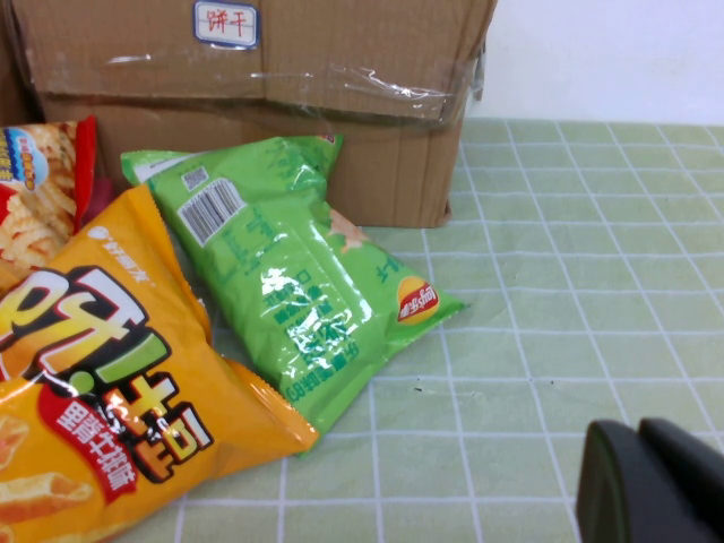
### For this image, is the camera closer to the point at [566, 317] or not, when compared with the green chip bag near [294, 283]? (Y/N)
N

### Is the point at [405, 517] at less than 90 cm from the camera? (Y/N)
Y

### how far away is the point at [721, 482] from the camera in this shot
Roughly 9.2 cm

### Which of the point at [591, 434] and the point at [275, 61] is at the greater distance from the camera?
The point at [275, 61]

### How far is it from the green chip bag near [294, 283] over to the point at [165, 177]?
Roughly 10.9 cm

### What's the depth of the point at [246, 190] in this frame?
Roughly 41.9 cm

